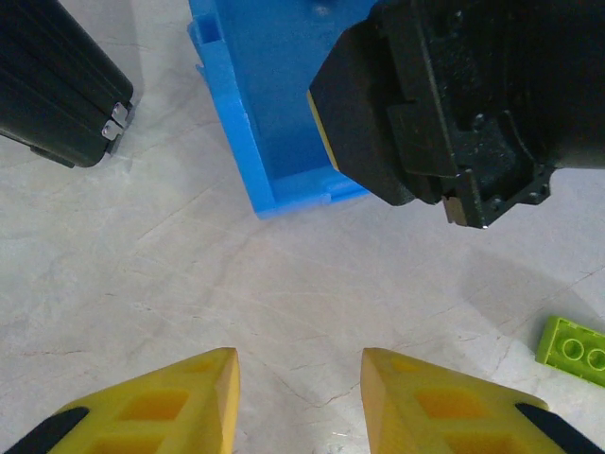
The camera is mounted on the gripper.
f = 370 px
Question: For the log: distance between the lime lego located at (572, 350) and point (230, 150)? Answer in centimeters. Answer in JSON.
Answer: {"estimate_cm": 25.6}

Question: Kindly provide the distance between point (526, 96) and point (55, 300). Answer in centimeters. Answer in JSON.
Answer: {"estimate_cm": 27.8}

Question: Based on this photo, what's the distance between point (274, 305) and point (117, 132)? Answer in centimeters. Answer in JSON.
Answer: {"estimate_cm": 15.1}

Question: At what distance from the camera does point (230, 150) appear? Answer in centimeters. Answer in JSON.
Answer: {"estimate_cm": 25.6}

